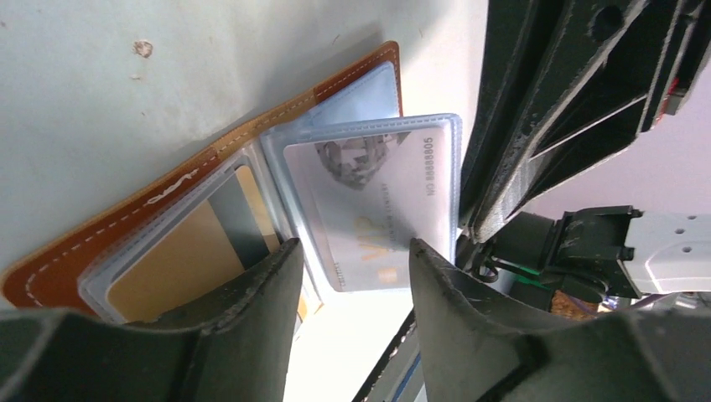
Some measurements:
For the silvery credit card seen at [366, 177], the width is 64mm.
In the comparison between the leather seen at [40, 276] and the silvery credit card seen at [366, 177], the closer to the camera is the leather.
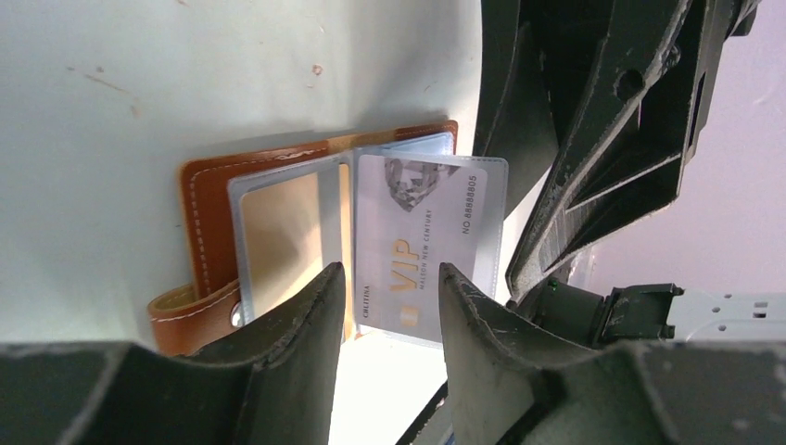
For the pale credit card seen at [418, 215], the width is 53mm.
In the comparison between the brown card holder seen at [189, 312] and the pale credit card seen at [418, 215], the closer to the camera is the brown card holder.
